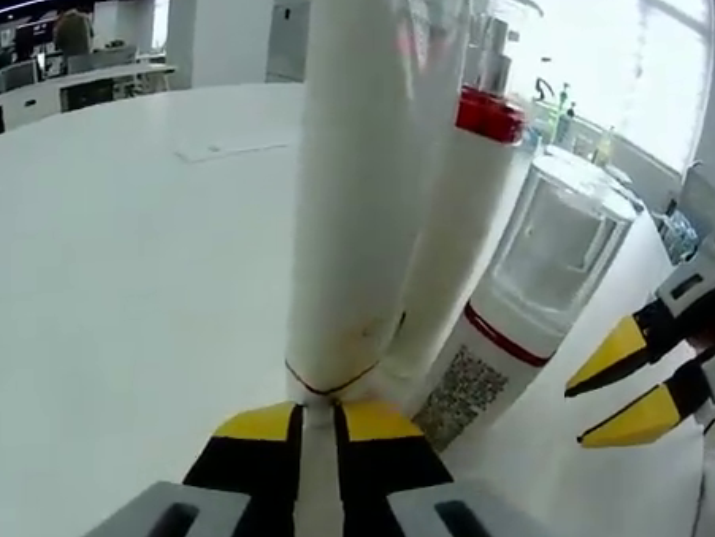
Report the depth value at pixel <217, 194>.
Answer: 27.8 centimeters
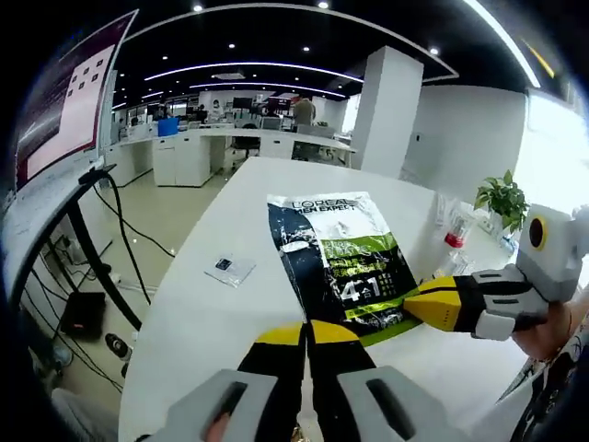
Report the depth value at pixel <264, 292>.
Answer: 26.2 centimeters
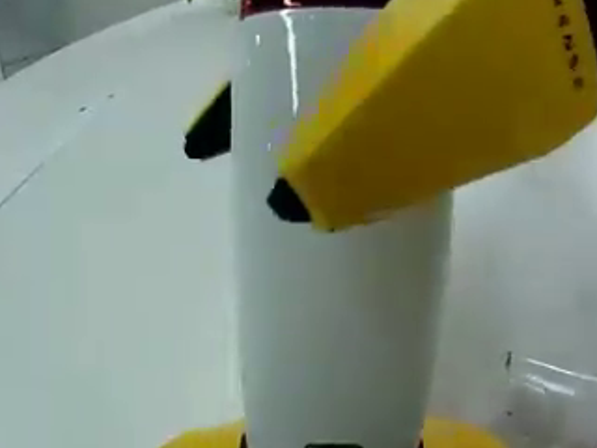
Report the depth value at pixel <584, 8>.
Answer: 3.8 centimeters
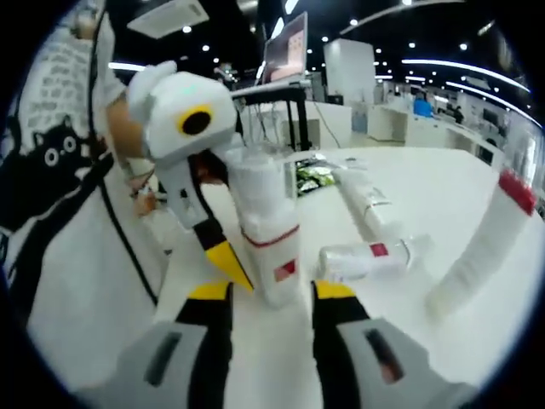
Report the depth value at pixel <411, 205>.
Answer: 21.2 centimeters
